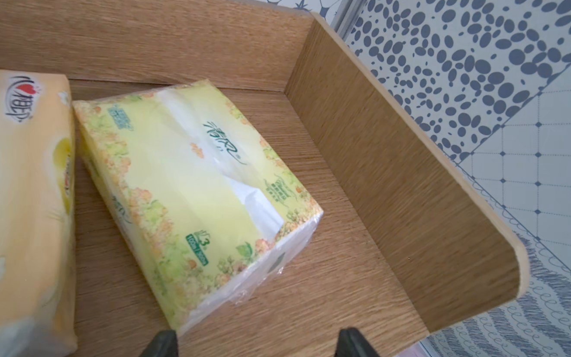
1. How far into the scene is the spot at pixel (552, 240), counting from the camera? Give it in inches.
19 in
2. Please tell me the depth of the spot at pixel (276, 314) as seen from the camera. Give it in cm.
17 cm
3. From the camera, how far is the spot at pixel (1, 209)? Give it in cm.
10 cm
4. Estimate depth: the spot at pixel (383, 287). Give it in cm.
22 cm
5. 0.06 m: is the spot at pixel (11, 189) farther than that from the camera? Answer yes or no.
Yes
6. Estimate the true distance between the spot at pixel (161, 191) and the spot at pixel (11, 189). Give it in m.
0.06 m
